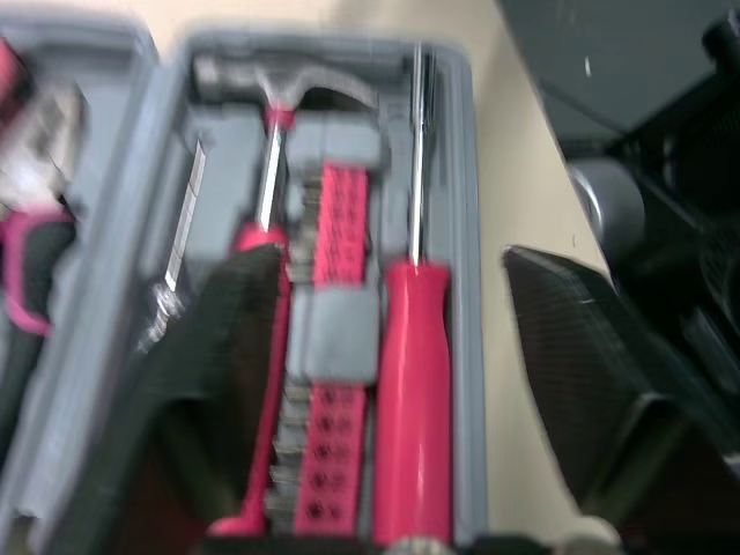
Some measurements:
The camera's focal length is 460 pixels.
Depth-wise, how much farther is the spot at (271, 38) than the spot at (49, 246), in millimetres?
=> 26 mm
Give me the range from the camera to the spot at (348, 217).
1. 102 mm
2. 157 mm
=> 2
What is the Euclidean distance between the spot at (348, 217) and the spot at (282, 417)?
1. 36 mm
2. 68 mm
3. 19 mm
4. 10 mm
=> 2
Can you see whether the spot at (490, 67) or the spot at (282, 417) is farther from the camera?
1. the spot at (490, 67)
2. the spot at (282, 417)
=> 1
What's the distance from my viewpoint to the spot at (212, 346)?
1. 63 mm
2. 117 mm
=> 1
